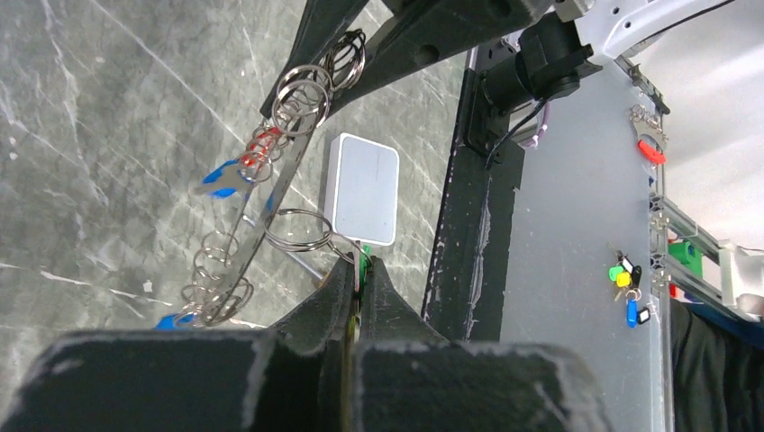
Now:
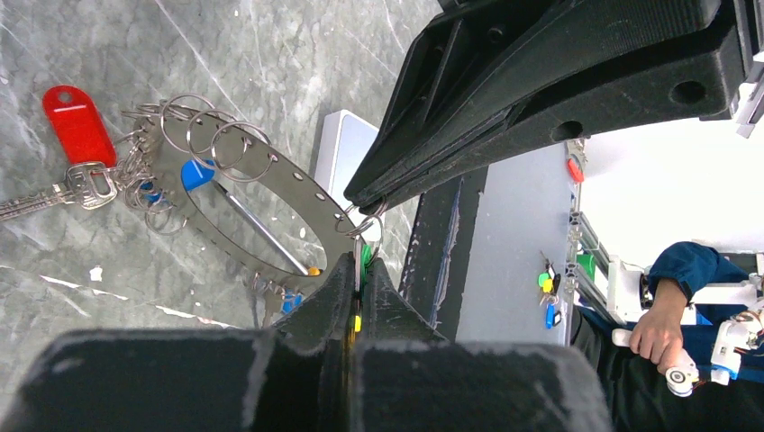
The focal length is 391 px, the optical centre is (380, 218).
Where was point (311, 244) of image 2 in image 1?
[327, 253]
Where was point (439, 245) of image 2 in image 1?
[469, 245]
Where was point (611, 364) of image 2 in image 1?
[744, 368]
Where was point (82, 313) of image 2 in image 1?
[140, 316]
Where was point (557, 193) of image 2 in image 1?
[626, 179]
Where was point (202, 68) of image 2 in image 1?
[214, 119]
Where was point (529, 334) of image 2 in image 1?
[603, 333]
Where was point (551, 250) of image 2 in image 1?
[626, 241]
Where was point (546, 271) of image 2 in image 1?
[619, 264]
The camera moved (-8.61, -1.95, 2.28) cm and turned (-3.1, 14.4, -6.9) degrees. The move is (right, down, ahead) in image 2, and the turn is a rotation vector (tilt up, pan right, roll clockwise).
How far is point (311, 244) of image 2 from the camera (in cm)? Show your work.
Same point in image 1: (327, 253)
Lens distortion: small
With the camera's turn undone = (327, 253) rotated by (3.1, -14.4, 6.9) degrees = (219, 220)
Parallax in x = 219 − 311 = -92 px
Pixels from centre = 219 − 380 = -161 px
Depth = (focal length × move right − pixels from centre × move ahead) ÷ parallax = (391 × (-8.61) − (-161) × 2.28) ÷ (-92) = (-3366.51 − (-367.08)) ÷ (-92) = -2999.43 ÷ (-92) = 32.6 cm
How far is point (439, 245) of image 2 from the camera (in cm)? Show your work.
Same point in image 1: (469, 245)
Lens distortion: small
With the camera's turn undone = (469, 245) rotated by (3.1, -14.4, 6.9) degrees = (367, 228)
Parallax in x = 367 − 439 = -72 px
Pixels from centre = 367 − 380 = -13 px
Depth = (focal length × move right − pixels from centre × move ahead) ÷ parallax = (391 × (-8.61) − (-13) × 2.28) ÷ (-72) = (-3366.51 − (-29.64)) ÷ (-72) = -3336.87 ÷ (-72) = 46.3 cm
